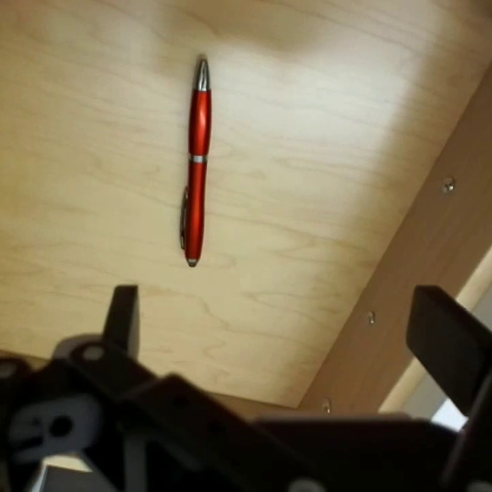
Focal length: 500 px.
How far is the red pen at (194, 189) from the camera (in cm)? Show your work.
Actual size ≈ 13.7 cm
Endpoints: (189, 265), (203, 57)
Size in pixels = sqrt((203 - 189)^2 + (265 - 57)^2) = 208 px
Depth = focal length * actual size / size in pixels = 500 * 13.7 / 208 = 32.9 cm
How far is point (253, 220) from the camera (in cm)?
33.9
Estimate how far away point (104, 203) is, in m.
0.34
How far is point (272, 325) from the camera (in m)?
0.39
